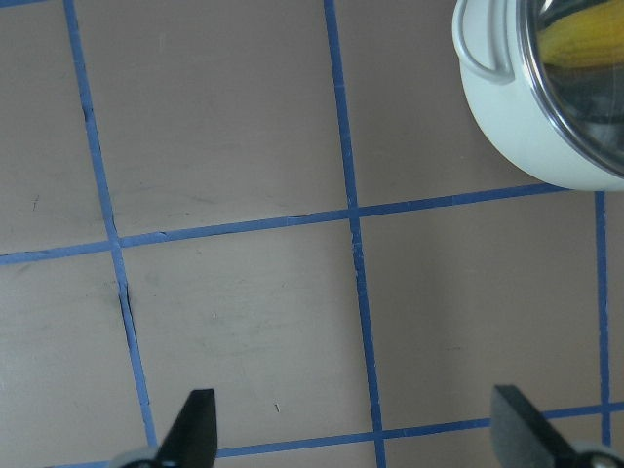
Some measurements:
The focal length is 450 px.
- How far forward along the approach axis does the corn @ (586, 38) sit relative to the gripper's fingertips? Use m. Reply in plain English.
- Only counting the approach direction, the corn @ (586, 38) is forward of the fingertip plane by 0.208 m.
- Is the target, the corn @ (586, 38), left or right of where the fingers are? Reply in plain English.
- In the photo, the corn @ (586, 38) is found to the right of the gripper.
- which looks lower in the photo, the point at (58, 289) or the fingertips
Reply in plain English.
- In the photo, the fingertips appear lower than the point at (58, 289).
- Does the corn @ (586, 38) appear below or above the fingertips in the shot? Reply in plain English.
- In the shot, the corn @ (586, 38) is above the fingertips.
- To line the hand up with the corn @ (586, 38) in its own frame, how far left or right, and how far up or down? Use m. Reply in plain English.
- The in-plane displacement from the gripper axis to the corn @ (586, 38) amounts to 0.199 m to the right and 0.190 m up.
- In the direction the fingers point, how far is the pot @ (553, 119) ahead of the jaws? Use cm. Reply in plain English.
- The pot @ (553, 119) lies ahead of the gripper tips, along the gripper axis, by 14.9 cm.
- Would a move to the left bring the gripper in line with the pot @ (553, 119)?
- No
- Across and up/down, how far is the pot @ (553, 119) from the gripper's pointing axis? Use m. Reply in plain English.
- To center the pot @ (553, 119) on the tool axis, the gripper moves 0.145 m to the right and 0.119 m up.
